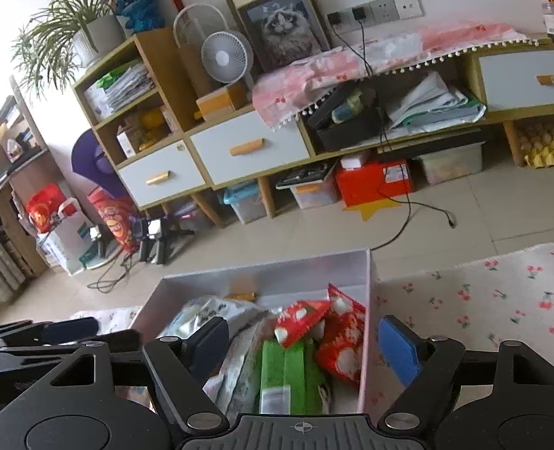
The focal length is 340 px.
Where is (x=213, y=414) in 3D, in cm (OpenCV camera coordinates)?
(-1.3, 3.7, 5.8)

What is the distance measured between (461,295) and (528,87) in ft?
2.69

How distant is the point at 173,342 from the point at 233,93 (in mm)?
1017

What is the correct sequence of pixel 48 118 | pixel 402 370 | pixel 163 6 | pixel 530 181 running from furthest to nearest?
pixel 48 118 → pixel 163 6 → pixel 530 181 → pixel 402 370

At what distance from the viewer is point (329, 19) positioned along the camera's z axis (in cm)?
97.2

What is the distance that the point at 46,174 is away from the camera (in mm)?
1712

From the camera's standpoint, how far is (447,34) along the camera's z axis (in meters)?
0.74

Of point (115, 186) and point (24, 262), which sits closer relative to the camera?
point (115, 186)

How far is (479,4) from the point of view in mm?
801

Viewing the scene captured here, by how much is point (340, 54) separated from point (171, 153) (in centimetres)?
65.6

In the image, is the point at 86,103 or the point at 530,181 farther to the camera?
the point at 86,103

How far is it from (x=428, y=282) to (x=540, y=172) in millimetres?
870

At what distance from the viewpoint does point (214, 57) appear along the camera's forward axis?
102.5cm

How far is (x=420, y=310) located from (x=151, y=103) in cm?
130.8

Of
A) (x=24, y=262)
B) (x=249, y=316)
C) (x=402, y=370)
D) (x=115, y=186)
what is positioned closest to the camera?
(x=402, y=370)

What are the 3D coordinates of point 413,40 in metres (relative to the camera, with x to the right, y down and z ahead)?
(0.371, -0.526, 0.790)

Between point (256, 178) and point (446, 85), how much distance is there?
70.9 centimetres

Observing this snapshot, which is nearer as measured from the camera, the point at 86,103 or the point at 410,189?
the point at 410,189

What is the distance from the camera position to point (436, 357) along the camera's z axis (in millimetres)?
77

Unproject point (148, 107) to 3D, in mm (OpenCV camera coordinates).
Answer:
(-532, -485, 1260)

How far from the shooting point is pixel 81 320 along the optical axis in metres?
0.25

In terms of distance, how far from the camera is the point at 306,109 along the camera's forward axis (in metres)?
0.94

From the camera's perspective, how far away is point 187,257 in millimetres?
1267
